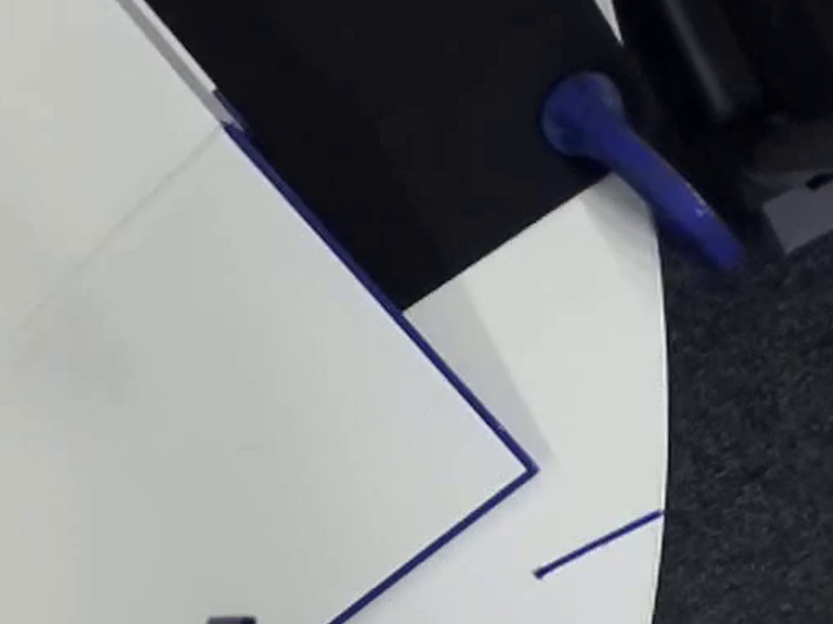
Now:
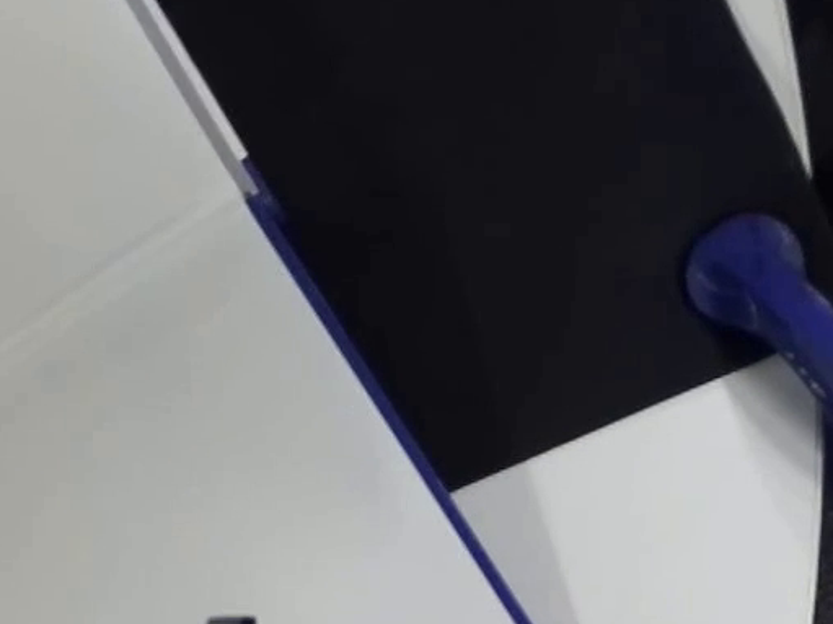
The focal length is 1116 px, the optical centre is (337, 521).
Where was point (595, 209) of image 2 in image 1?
[472, 87]
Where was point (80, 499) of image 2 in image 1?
[147, 361]
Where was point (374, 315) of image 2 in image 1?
[328, 191]
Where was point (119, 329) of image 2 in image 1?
[152, 236]
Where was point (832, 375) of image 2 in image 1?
[653, 188]
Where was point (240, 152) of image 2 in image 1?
[209, 85]
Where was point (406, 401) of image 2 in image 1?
[362, 250]
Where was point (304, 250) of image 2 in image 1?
[270, 152]
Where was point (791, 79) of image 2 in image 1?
out of view
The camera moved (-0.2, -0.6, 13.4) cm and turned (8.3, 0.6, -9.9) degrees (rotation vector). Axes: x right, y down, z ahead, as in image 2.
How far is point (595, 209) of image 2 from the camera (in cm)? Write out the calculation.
Match in image 1: (472, 87)
Lens distortion: small
With the camera's turn undone = (472, 87) rotated by (-8.3, -0.6, 9.9) degrees = (511, 291)
Shift in x = 511 - 595 = -84 px
Pixels from centre = 511 - 337 = 174 px
Depth = (focal length * move right - pixels from centre * move ahead) / shift = (1116 * (-0.2) - 174 * 13.4) / (-84) = (-223.2 - 2331.6) / (-84) = -2554.8 / (-84) = 30.4 cm
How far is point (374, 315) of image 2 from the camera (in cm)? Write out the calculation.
Match in image 1: (328, 191)
Lens distortion: small
With the camera's turn undone = (328, 191) rotated by (-8.3, -0.6, 9.9) degrees = (358, 362)
Shift in y = 362 - 315 = 47 px
Pixels from centre = 362 - 521 = -159 px
Depth = (focal length * move down - pixels from centre * move ahead) / shift = (1116 * (-0.6) - (-159) * 13.4) / 47 = (-669.6 - (-2130.6)) / 47 = 1461 / 47 = 31.1 cm
